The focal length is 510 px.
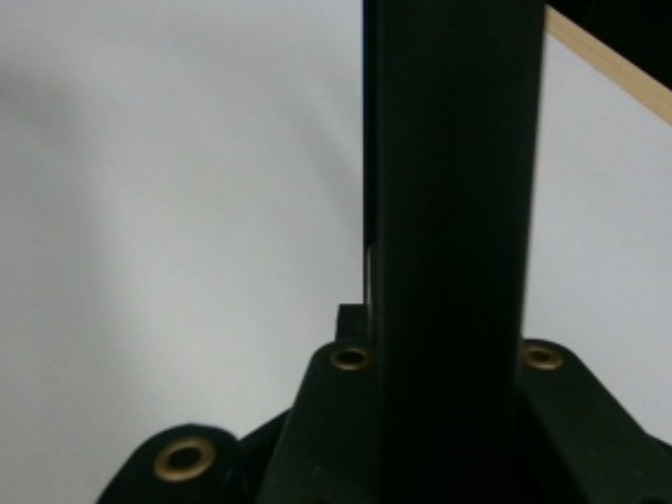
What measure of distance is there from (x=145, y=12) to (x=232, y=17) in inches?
2.52

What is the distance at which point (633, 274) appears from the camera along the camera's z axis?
0.27m

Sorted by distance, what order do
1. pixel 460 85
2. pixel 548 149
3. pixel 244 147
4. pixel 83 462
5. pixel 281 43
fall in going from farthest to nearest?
pixel 281 43 > pixel 548 149 > pixel 244 147 > pixel 83 462 > pixel 460 85

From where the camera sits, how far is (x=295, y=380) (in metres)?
0.21

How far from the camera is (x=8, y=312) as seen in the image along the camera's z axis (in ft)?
0.71

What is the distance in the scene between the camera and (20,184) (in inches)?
10.37

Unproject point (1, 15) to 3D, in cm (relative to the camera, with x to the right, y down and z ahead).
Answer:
(-23.1, -16.4, 36.9)

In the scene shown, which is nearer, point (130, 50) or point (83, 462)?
point (83, 462)

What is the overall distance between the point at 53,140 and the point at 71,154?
0.055 feet

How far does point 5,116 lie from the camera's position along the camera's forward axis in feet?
0.98

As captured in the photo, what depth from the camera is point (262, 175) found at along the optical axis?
288 mm

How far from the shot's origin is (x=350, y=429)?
0.203ft

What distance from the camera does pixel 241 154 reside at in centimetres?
29.8

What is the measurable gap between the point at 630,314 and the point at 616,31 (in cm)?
149.7

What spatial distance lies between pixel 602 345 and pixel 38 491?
0.763 feet

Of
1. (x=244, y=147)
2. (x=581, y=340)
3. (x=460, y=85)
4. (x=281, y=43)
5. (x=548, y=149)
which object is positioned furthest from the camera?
(x=281, y=43)

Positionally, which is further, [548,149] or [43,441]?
[548,149]

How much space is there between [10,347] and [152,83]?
194mm

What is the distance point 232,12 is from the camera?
412 mm

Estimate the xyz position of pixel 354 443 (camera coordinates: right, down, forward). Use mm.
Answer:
(2, 22, 59)

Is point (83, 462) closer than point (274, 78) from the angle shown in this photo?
Yes

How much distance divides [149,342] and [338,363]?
15.4 cm

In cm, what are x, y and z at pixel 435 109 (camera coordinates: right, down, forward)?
(0.9, -1.2, 4.3)
